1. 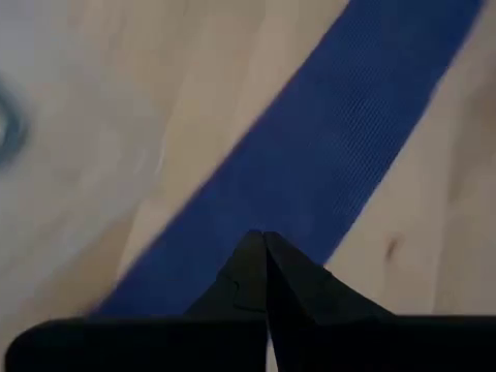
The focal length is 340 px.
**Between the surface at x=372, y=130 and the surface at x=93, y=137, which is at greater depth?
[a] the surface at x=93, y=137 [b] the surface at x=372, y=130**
[b]

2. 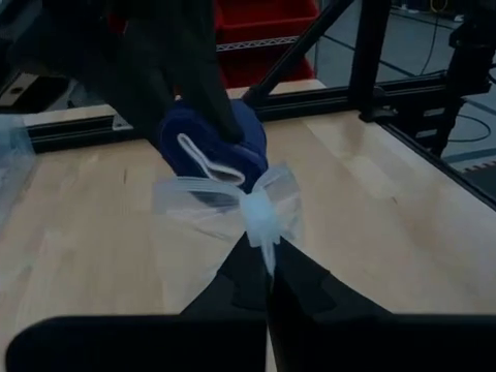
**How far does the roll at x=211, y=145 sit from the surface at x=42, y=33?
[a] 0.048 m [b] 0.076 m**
[b]

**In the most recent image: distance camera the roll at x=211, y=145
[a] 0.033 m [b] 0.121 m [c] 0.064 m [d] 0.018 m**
[b]

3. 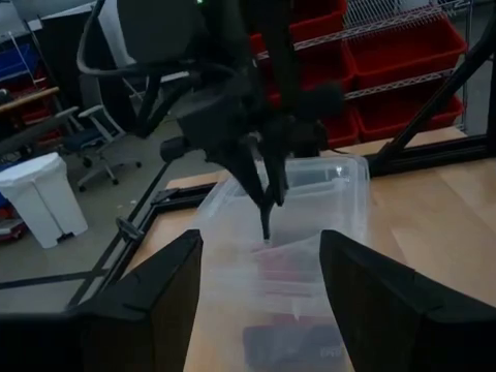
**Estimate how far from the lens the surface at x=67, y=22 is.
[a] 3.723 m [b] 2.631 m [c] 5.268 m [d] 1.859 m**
[a]

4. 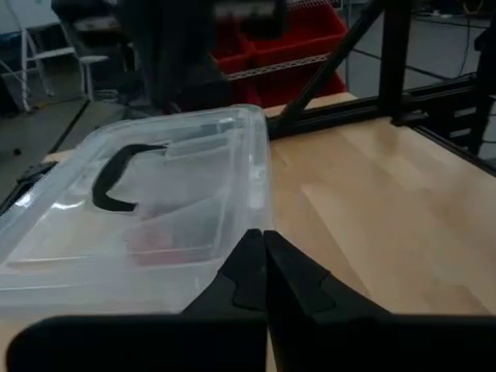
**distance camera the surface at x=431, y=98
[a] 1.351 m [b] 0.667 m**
[b]

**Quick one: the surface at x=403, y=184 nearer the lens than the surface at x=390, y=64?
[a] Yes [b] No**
[a]

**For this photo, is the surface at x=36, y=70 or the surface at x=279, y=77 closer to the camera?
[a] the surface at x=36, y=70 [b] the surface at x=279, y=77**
[b]

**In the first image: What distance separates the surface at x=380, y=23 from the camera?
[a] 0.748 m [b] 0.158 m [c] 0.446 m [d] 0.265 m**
[d]

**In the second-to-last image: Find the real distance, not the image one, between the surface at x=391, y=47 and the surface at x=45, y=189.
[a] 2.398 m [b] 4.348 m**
[a]

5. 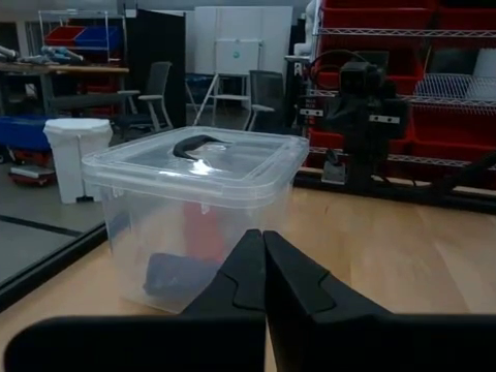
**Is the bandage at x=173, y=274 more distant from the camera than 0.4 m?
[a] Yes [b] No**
[b]

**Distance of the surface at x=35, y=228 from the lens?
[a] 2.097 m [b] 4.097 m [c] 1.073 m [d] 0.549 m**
[a]

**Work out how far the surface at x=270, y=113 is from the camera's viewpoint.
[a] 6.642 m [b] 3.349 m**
[b]

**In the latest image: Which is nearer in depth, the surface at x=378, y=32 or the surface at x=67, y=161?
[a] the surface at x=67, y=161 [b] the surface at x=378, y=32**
[b]

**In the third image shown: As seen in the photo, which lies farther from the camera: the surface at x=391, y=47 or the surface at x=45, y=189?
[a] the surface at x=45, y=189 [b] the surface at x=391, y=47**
[a]

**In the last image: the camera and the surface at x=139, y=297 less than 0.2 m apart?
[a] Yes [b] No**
[b]

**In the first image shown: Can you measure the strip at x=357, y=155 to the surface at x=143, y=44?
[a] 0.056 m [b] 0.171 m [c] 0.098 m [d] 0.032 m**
[b]

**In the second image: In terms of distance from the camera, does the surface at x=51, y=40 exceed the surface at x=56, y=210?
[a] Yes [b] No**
[b]

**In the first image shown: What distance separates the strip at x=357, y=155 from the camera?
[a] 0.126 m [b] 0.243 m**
[b]

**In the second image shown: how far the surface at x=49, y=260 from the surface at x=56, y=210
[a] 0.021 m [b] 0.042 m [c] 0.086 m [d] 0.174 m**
[c]

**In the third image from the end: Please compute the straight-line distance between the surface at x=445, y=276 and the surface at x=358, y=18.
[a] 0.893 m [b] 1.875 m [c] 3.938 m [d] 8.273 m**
[b]

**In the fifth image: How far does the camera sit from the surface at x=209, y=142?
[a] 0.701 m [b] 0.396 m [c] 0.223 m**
[b]

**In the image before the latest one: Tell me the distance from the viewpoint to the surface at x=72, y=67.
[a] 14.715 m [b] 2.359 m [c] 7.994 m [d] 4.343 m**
[d]

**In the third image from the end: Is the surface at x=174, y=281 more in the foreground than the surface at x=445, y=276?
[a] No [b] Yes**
[b]

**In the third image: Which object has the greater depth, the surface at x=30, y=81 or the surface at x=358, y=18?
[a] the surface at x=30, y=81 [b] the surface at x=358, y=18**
[a]

